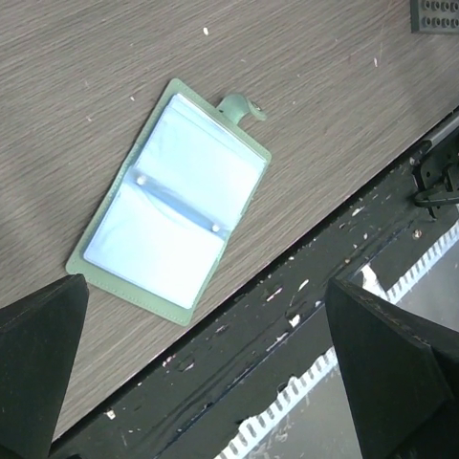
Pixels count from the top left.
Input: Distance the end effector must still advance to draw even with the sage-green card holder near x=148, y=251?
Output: Approx. 99mm.
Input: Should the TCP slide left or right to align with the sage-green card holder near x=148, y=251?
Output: Should be left.
